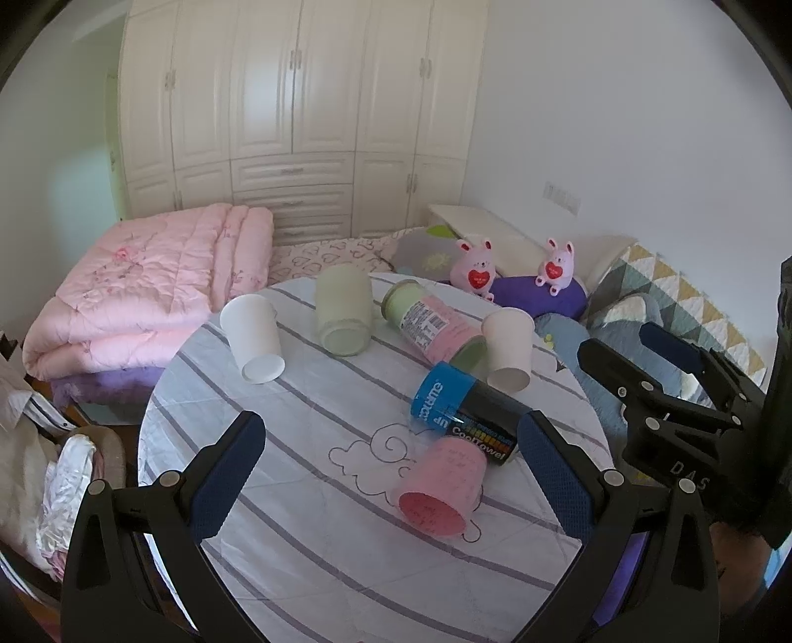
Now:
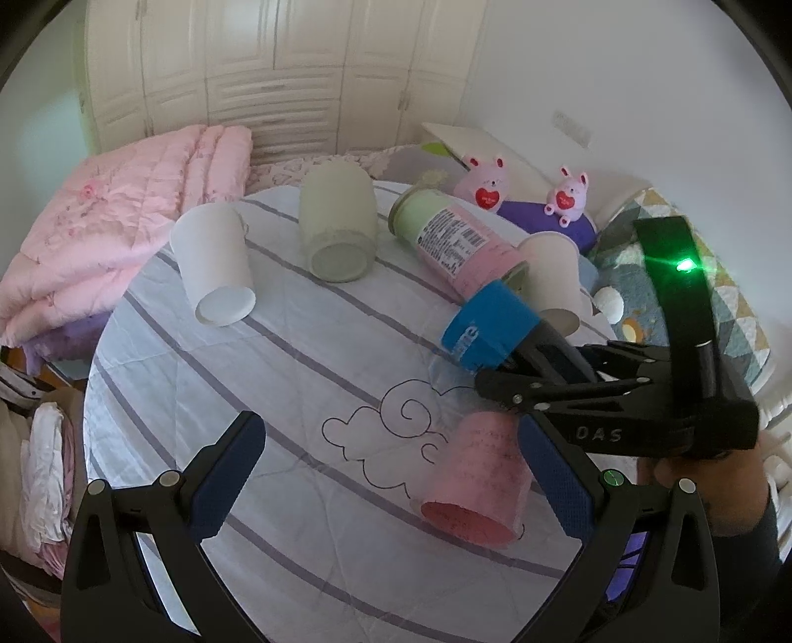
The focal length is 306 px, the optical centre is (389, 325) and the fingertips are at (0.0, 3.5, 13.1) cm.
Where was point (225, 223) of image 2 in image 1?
[262, 310]
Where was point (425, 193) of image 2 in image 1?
[409, 286]
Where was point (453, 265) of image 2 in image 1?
[424, 344]
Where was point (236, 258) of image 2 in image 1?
[270, 336]
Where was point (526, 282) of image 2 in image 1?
[485, 349]
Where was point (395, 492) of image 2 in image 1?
[378, 498]
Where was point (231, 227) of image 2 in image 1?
[266, 314]
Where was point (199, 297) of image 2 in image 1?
[244, 362]
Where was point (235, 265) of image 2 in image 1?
[270, 341]
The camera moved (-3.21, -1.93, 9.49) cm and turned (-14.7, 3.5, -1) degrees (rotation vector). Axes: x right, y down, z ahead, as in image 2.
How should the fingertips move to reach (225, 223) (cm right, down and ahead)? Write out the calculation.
Match in image 1: (262, 310)
Lens distortion: too large to triangulate
Depth by eye ~ 21.8 cm
Right of the camera ~ -13.7 cm
Down from the camera ~ -8.5 cm
From the fingertips = (right, down, depth) - fingertips = (-13.7, -8.5, 21.8) - (0.0, 3.5, 13.1) = (-13.7, -12.0, 8.7) cm
Between the fingers? no
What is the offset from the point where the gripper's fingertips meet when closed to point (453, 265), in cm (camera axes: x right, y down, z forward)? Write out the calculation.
Match in image 1: (424, 344)
Lens distortion: small
Without the rotation = (424, 344) rotated by (14.7, -3.5, 1) degrees = (406, 265)
Parallax in x = 406 - 453 = -47 px
Pixels from centre = 406 - 389 = 17 px
Depth = (focal length * move right - pixels from centre * move ahead) / parallax = (306 * (-3.21) - 17 * 9.49) / (-47) = (-982.26 - 161.33) / (-47) = -1143.59 / (-47) = 24.3 cm
Right of the camera ~ 5.2 cm
Down from the camera ~ -4.9 cm
From the fingertips = (right, down, depth) - fingertips = (5.2, -4.9, 24.3) - (0.0, 3.5, 13.1) = (5.2, -8.4, 11.2) cm
Between the fingers? no
